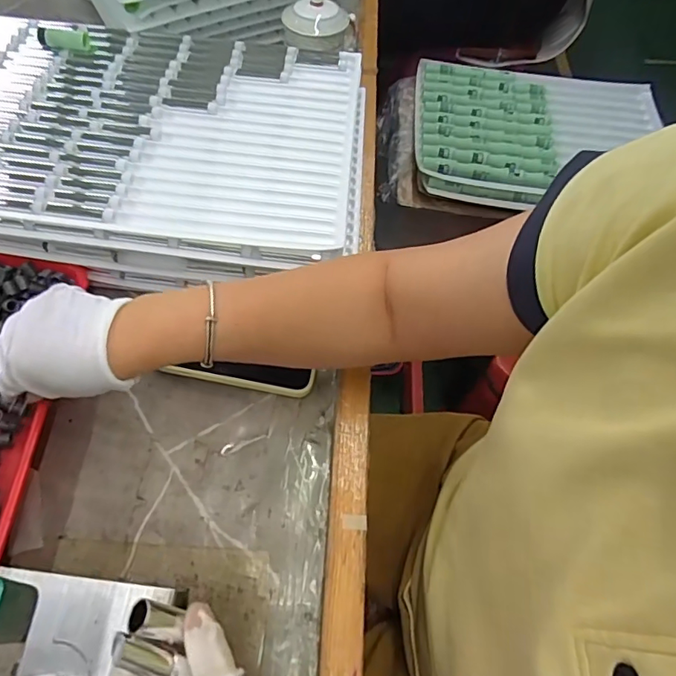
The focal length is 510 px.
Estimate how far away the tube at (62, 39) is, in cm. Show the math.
Edges: (37, 38), (93, 42)
Real size ≈ 6.5 cm
Size in the image = √((93 − 37)² + (42 − 38)²) = 56 px
Distance from the camera = focal length × real size / size in the image = 510 × 6.5 / 56 = 59.2 cm
